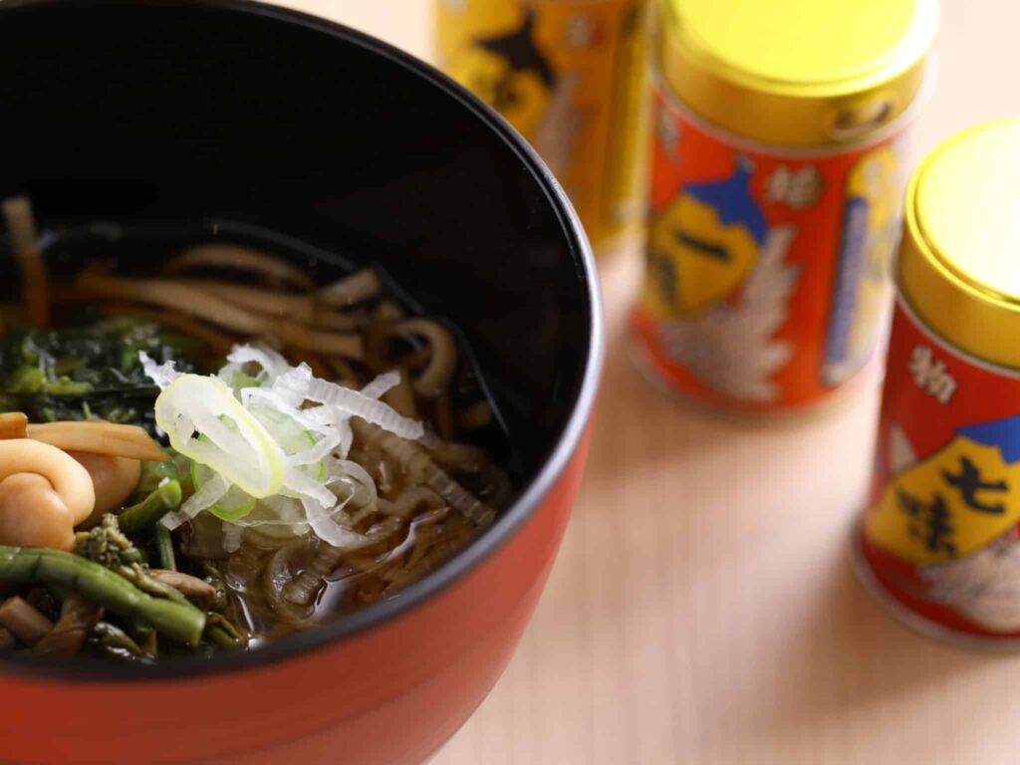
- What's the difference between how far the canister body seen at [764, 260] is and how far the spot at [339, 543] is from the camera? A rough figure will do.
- 0.07 m.
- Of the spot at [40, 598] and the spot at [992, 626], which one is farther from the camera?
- Farther: the spot at [992, 626]
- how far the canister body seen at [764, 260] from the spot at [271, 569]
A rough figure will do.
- I'd say 0.12 m.
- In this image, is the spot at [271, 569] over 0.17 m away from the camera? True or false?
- true
